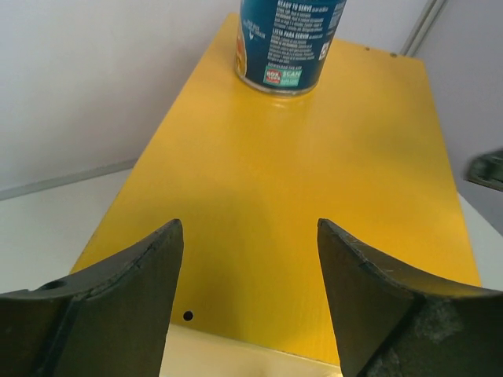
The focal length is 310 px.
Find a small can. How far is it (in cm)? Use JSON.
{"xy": [285, 37], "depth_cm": 23.6}
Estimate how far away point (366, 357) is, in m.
0.086
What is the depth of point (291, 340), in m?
0.157
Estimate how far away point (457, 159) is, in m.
0.760
